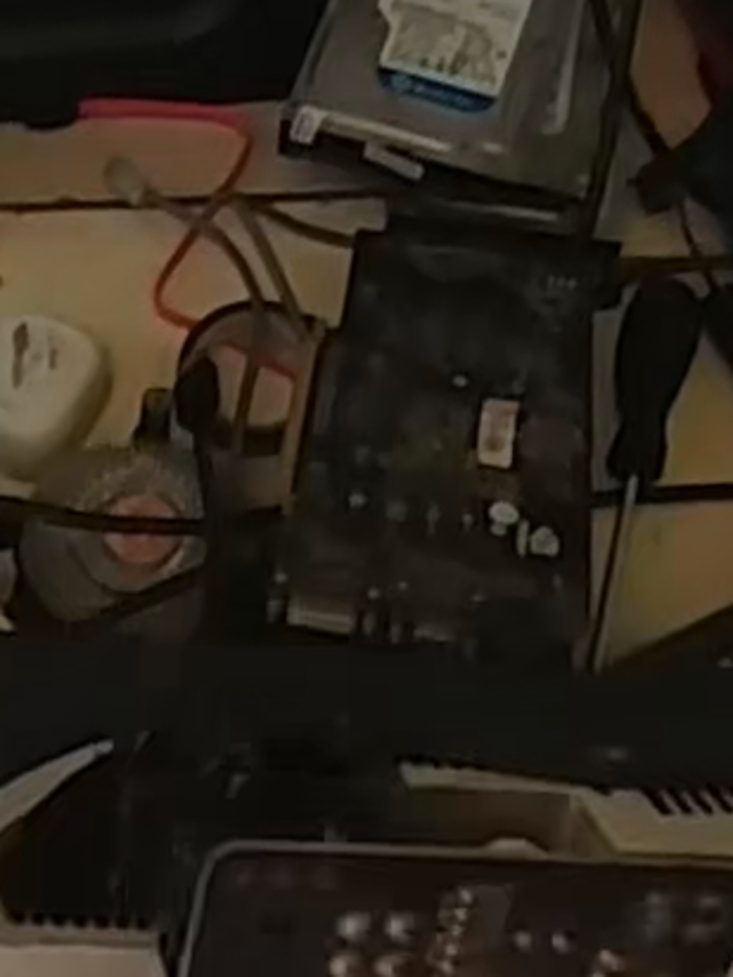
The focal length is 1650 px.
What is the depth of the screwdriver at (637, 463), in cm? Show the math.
Edge pixels: (680, 278), (585, 664)
Actual span parallel to the image plane: about 15.0 cm
Span in the image = sqrt((680 - 585)^2 + (664 - 278)^2) = 398 px
Depth = focal length * actual span / span in the image = 1650 * 15.0 / 398 = 62.2 cm
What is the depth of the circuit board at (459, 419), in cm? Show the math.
Edge pixels: (440, 224), (440, 642)
Actual span parallel to the image plane: about 15.2 cm
Span in the image = 642 - 224 = 418 px
Depth = focal length * actual span / span in the image = 1650 * 15.2 / 418 = 60.0 cm
